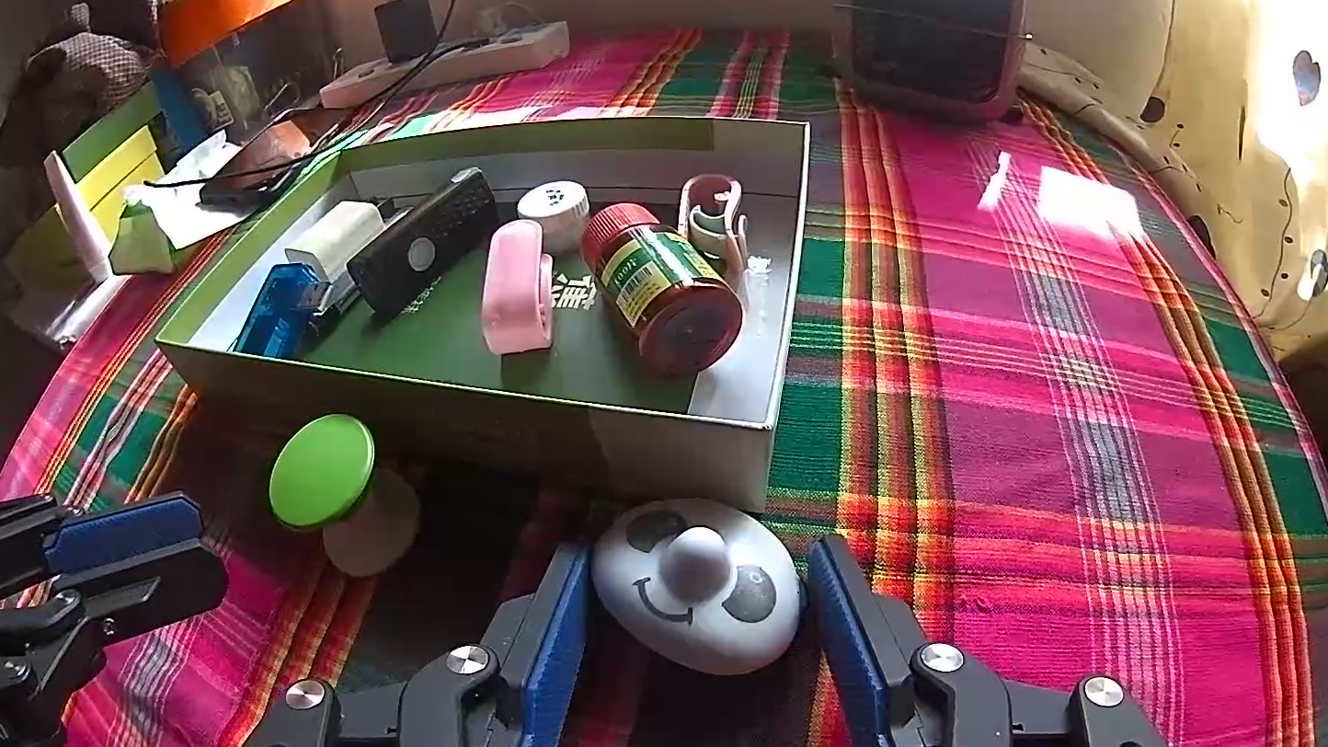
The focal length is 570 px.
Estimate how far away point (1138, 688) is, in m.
0.096
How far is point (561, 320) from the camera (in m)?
0.183
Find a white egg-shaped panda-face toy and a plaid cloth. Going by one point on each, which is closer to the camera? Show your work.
White egg-shaped panda-face toy: pixel (692, 573), depth ≈ 10.2 cm
Plaid cloth: pixel (1040, 416), depth ≈ 15.0 cm
Comparison: 10.2 < 15.0
Closer: white egg-shaped panda-face toy
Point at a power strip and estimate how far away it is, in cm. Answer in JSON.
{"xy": [534, 46], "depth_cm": 37.8}
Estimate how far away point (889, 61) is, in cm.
27.9
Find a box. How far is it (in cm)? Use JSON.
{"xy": [575, 411], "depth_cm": 11.7}
